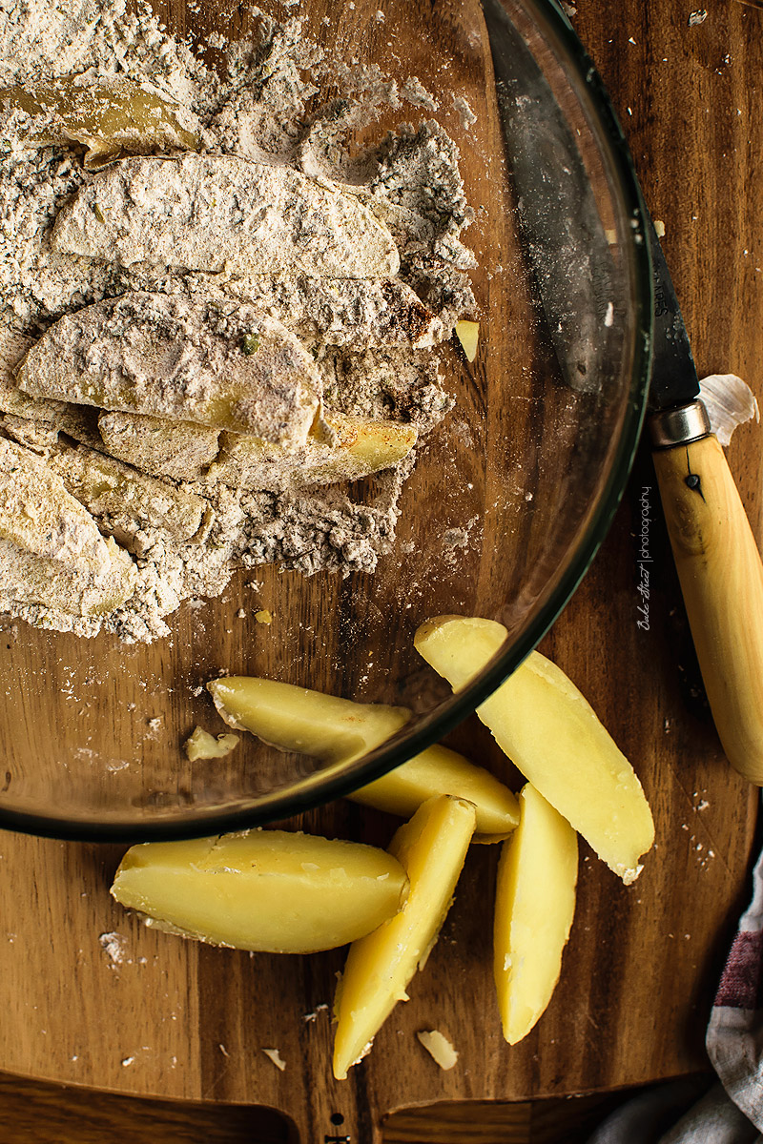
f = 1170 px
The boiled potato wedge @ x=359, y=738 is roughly 2.7 centimeters across.
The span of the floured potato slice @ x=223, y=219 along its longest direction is 8.1 centimeters.
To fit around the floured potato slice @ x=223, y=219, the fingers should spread 2.8 centimeters.
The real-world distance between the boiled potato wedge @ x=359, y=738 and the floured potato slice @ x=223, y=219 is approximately 13.7 centimeters.
